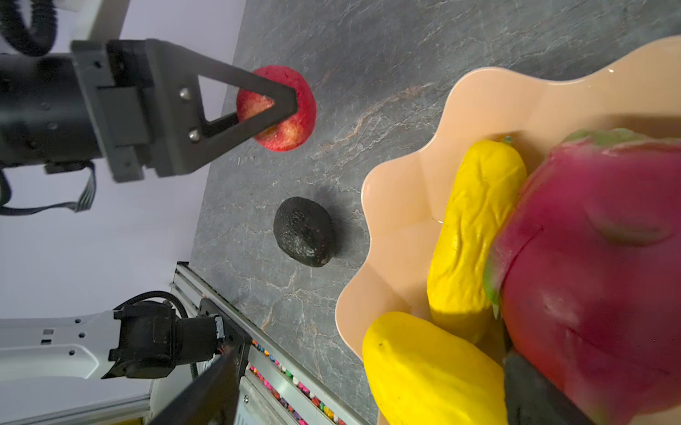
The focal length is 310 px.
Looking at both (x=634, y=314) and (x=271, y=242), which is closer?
(x=634, y=314)

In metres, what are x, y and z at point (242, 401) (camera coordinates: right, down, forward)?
(-0.133, 0.244, 0.453)

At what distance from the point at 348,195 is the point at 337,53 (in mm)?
195

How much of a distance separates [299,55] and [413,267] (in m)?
0.398

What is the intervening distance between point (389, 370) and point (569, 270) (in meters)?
0.101

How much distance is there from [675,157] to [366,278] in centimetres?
18.3

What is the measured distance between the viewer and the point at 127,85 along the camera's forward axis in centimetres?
16.8

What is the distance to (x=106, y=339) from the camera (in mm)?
410

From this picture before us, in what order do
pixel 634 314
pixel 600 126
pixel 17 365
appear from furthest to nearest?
pixel 17 365
pixel 600 126
pixel 634 314

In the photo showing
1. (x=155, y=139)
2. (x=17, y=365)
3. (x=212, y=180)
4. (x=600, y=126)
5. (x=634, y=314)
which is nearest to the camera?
(x=634, y=314)

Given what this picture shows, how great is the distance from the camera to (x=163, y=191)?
76.1 centimetres

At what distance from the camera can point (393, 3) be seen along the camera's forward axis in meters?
0.340

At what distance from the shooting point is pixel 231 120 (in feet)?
0.701

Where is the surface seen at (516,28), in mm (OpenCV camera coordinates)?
(140, -138, 226)

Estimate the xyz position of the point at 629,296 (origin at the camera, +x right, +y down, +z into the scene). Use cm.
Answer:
(9.4, 2.6, 9.3)

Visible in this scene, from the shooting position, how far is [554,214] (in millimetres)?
112

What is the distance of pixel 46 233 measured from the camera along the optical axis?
0.660m

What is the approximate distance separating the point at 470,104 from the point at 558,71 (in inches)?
3.06

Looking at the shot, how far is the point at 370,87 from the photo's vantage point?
1.147ft

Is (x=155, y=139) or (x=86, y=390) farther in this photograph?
(x=86, y=390)

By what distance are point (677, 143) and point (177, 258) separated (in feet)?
2.881

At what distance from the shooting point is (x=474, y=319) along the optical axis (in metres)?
0.183

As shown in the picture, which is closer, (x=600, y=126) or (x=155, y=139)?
(x=600, y=126)
